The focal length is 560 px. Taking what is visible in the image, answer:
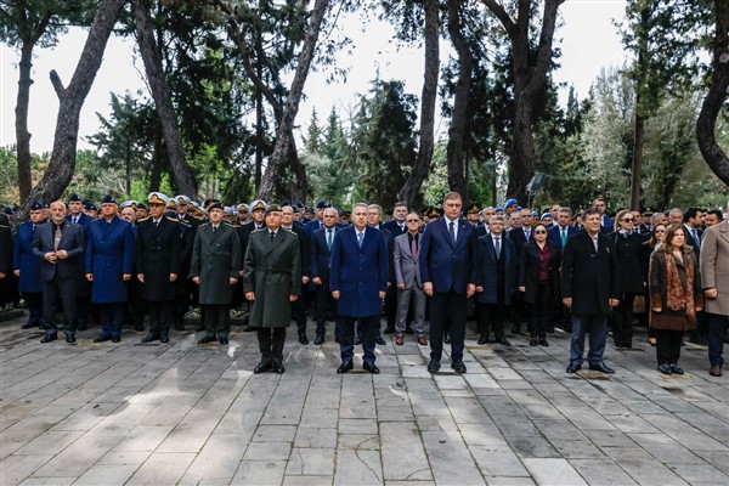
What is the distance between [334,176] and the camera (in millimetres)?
50188

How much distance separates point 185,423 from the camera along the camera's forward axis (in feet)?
16.0

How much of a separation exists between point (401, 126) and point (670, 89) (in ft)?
41.5

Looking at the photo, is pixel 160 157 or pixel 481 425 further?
pixel 160 157

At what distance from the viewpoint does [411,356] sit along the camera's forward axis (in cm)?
769

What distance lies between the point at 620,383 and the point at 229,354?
4955 millimetres

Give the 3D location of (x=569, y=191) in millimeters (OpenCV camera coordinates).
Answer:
(15003, -3784, 41125)

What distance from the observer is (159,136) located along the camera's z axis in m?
21.5

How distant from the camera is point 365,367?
268 inches

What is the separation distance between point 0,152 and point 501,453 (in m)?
71.7

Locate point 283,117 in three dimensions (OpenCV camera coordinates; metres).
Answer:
(-2.07, -3.22, 14.36)

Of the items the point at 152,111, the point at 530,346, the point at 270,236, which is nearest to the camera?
the point at 270,236

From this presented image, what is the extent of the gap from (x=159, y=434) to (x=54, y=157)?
9550mm

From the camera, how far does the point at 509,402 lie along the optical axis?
559cm

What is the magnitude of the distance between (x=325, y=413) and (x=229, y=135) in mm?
19044

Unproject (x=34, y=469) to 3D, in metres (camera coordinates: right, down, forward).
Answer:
(-2.30, 1.58, 3.92)

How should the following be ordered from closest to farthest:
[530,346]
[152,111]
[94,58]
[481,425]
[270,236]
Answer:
[481,425] → [270,236] → [530,346] → [94,58] → [152,111]

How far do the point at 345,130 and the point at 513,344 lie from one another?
38081 mm

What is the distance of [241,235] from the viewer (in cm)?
921

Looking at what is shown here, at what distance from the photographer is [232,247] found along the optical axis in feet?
26.4

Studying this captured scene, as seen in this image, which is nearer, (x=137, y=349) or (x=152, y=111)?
(x=137, y=349)

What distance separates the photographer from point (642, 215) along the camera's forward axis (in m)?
10.7

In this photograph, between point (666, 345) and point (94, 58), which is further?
point (94, 58)
